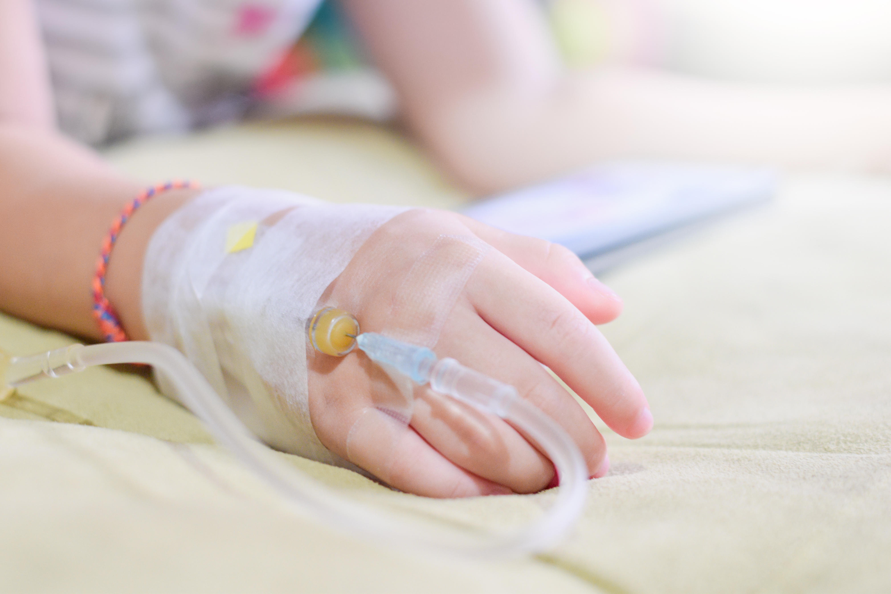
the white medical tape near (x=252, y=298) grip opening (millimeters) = 58
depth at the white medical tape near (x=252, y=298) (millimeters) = 202
